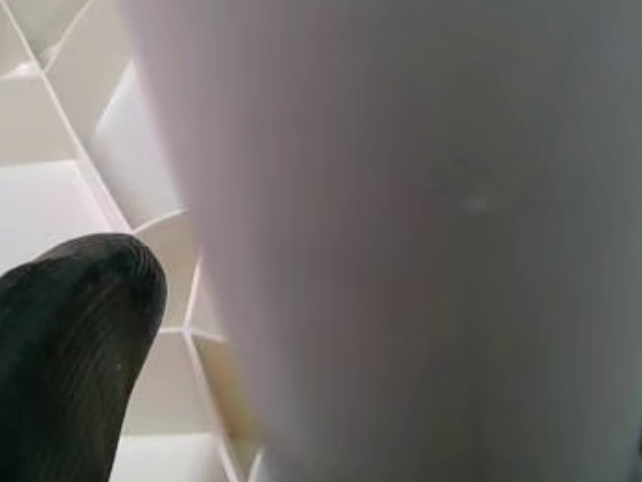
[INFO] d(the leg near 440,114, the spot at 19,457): 45 millimetres
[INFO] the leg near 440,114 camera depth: 53 millimetres
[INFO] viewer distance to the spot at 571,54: 54 millimetres
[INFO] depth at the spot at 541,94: 54 millimetres
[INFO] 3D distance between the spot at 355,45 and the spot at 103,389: 48 millimetres
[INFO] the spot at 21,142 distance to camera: 262 millimetres
